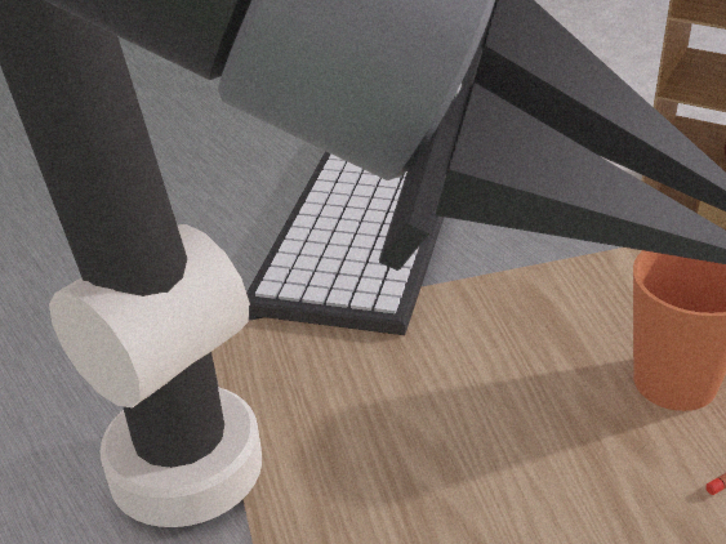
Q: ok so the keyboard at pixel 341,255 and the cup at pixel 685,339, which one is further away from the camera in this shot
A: Of the keyboard at pixel 341,255 and the cup at pixel 685,339, the more distant from the viewpoint is the keyboard.
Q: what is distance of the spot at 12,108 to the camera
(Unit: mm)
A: From the viewpoint of this photo, the spot at 12,108 is 1066 mm away.
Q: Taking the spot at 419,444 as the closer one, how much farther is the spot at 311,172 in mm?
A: The offset in depth of the spot at 311,172 relative to the spot at 419,444 is 291 mm.
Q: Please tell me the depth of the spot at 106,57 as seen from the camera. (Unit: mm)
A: The spot at 106,57 appears at a camera distance of 473 mm.
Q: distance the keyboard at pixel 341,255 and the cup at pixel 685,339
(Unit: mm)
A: The 3D distance between the keyboard at pixel 341,255 and the cup at pixel 685,339 comes to 294 mm.
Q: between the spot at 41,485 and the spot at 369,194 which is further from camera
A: Comparing the spot at 369,194 and the spot at 41,485, the more distant object is the spot at 369,194.
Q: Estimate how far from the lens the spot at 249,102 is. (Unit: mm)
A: The camera is separated from the spot at 249,102 by 248 mm.
